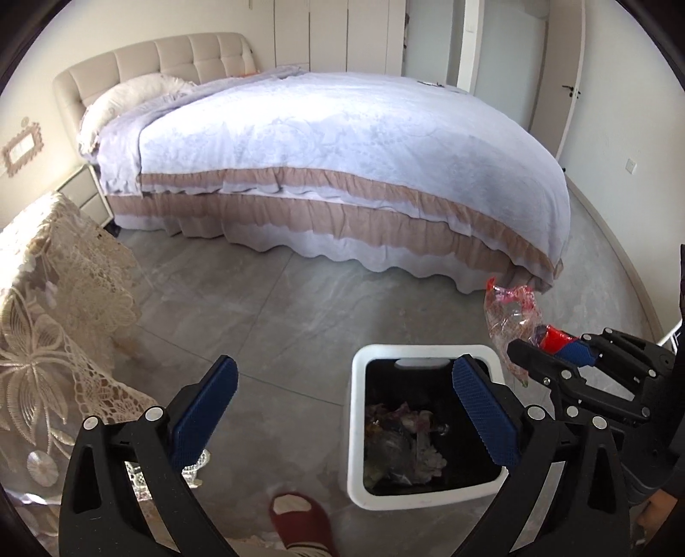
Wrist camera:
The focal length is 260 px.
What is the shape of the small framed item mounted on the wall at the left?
Roughly rectangular, with ornate edges

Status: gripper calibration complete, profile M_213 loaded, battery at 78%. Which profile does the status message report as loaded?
M_213

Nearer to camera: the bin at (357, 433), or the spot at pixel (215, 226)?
The bin at (357, 433)

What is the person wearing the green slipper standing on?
The slipper is red; the floor is grey.

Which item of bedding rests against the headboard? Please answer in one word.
Pillow

